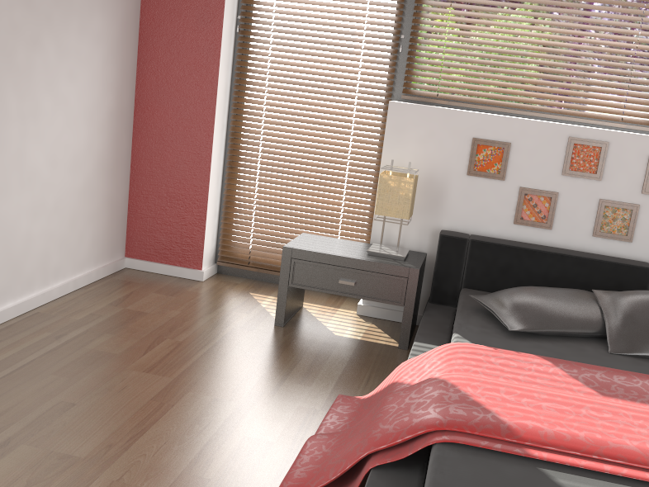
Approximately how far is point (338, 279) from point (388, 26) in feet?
4.84

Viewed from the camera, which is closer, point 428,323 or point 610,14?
point 428,323

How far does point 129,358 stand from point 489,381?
158cm

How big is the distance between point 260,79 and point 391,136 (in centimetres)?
91

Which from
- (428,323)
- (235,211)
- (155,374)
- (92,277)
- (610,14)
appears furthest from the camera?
(235,211)

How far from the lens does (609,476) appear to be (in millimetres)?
1979

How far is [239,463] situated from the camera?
8.00 ft

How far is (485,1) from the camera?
3956mm

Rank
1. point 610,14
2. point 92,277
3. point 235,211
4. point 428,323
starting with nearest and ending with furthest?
1. point 428,323
2. point 610,14
3. point 92,277
4. point 235,211

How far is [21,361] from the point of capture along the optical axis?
3.04 m

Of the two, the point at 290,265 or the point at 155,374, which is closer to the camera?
the point at 155,374

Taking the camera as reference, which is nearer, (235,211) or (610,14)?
(610,14)

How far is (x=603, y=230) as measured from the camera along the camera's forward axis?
377cm

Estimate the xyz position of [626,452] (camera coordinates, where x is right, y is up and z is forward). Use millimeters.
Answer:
(851, -590, 2030)

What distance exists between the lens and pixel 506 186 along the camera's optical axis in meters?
3.84

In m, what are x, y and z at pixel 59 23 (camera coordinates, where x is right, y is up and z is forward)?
(-1.24, 1.03, 3.49)

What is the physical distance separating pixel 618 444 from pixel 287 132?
9.13 ft

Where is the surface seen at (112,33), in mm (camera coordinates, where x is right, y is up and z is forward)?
(-1130, 1123, 3965)

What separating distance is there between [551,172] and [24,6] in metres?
2.63

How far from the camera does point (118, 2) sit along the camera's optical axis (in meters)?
3.97

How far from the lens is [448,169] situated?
3.89 m

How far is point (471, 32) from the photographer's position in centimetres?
401

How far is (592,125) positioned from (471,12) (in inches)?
35.9
